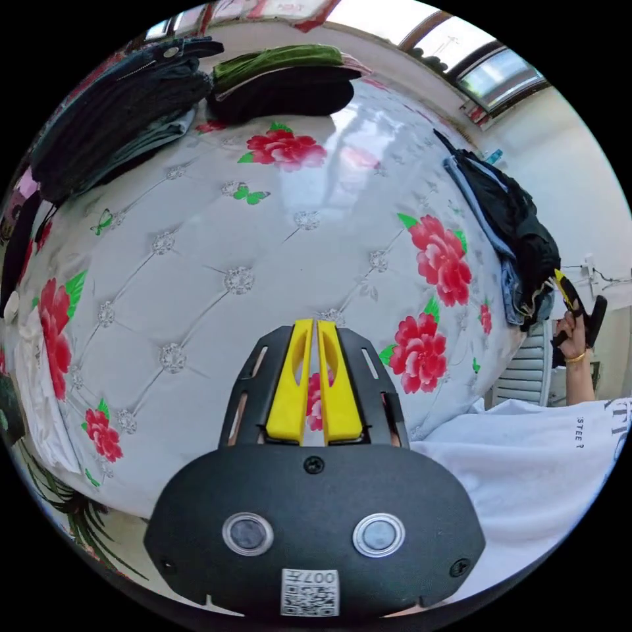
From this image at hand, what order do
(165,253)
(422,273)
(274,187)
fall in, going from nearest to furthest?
(165,253), (274,187), (422,273)

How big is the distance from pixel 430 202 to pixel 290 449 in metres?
0.582

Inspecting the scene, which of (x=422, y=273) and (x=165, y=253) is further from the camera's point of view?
(x=422, y=273)

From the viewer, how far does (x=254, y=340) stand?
0.227 metres

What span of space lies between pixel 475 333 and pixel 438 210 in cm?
34.3

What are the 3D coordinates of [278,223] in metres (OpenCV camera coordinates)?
(-0.061, -0.146, 0.253)

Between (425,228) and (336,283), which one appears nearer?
(336,283)

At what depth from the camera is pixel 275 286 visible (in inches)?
9.54

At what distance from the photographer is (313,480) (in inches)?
1.64

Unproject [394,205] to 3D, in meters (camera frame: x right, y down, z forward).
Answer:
(0.164, -0.248, 0.334)

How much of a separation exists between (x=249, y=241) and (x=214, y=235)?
0.172ft

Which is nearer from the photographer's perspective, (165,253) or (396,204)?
(165,253)

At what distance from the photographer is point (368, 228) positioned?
0.989 ft

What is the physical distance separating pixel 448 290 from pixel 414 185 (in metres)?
0.299

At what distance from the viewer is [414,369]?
0.975 ft

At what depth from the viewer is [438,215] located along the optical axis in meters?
0.384

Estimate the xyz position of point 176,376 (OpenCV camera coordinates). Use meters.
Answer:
(-0.183, 0.072, 0.190)

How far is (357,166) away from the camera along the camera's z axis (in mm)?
322

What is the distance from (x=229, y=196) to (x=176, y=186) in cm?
10.9

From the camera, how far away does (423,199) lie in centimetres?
37.7

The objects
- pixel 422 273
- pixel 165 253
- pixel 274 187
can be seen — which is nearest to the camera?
pixel 165 253

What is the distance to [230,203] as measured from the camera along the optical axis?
23.3 cm

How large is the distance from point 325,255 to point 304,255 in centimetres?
3.3
